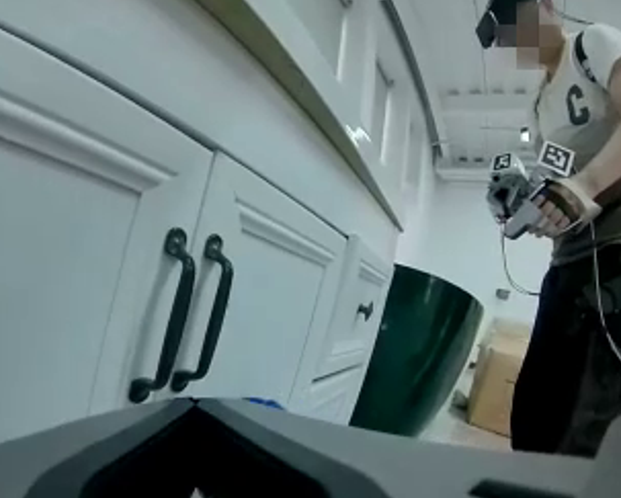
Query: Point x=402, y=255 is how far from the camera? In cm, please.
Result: approximately 366.6 centimeters
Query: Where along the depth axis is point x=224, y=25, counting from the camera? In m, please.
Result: approximately 0.199 meters
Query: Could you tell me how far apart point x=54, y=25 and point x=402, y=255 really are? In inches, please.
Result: approximately 148.0 inches
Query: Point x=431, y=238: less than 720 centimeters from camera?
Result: yep
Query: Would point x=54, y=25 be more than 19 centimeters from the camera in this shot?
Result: nope
